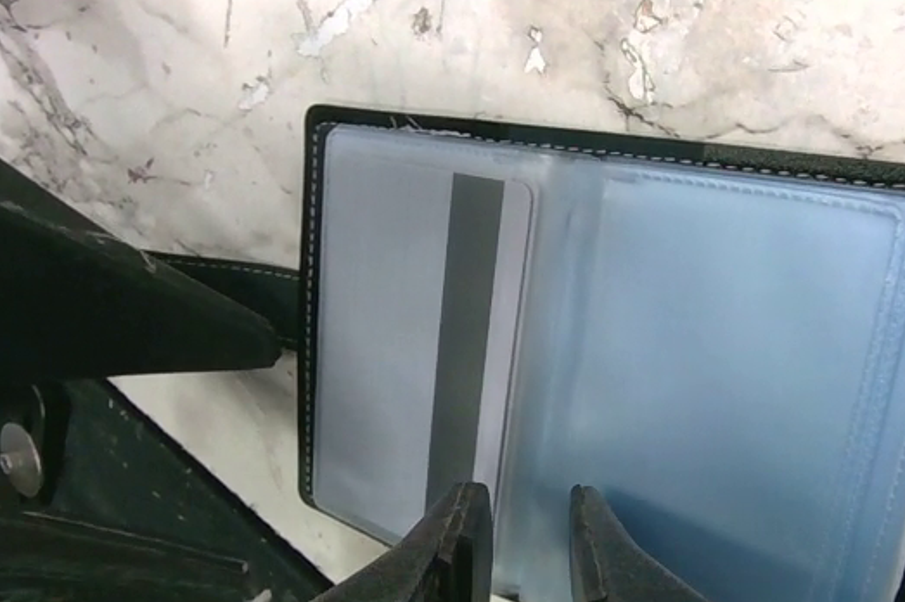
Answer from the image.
The approach-axis offset between the TCP and the card holder at (644, 317) is 0.019 meters.
Taken left-right from the claw, the card holder at (644, 317) is located 0.022 meters to the right.
